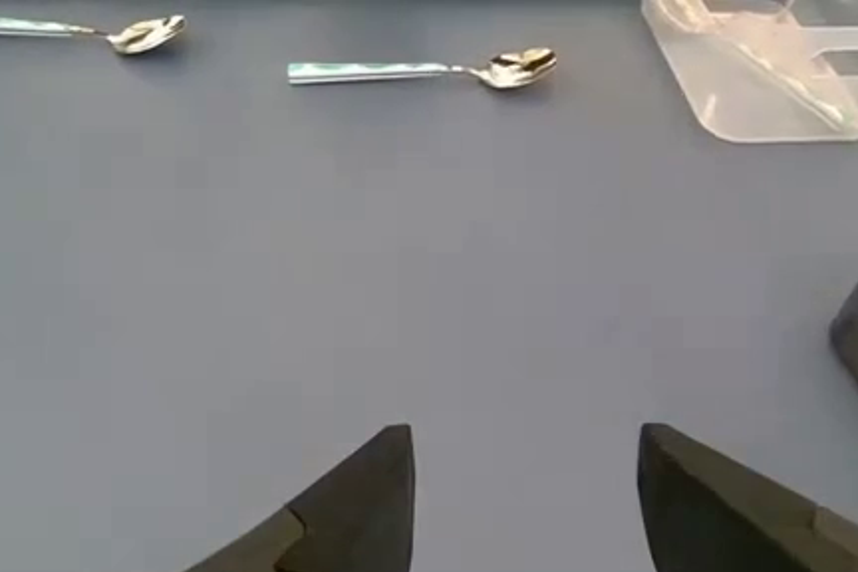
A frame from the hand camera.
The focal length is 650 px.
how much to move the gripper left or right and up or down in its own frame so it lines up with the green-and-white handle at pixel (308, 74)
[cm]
Left: 11.1 cm, up: 8.0 cm
